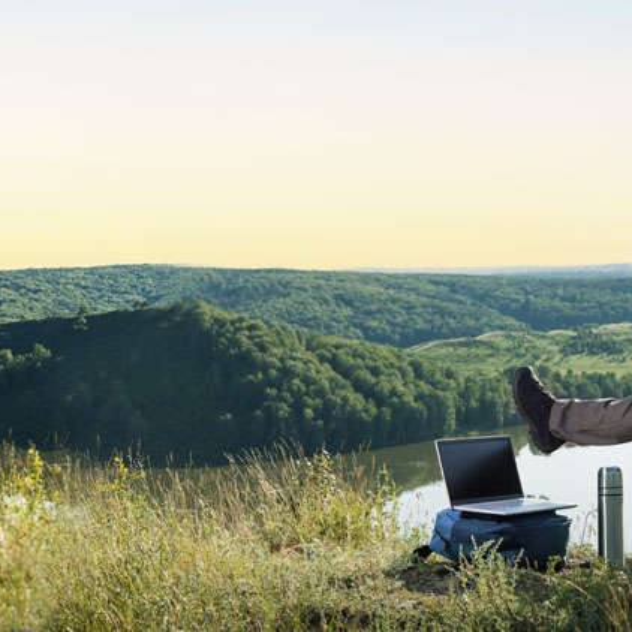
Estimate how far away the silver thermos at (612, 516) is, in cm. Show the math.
Opposite edges: (610, 466), (612, 565)
Real size across the view ≈ 35.7 cm
Apparent size = √((612 − 610)² + (565 − 466)²) = 99 px
Focal length ≈ 1040 px
Depth = focal length × real size ÷ apparent size = 1040 × 35.7 ÷ 99 = 375.0 cm
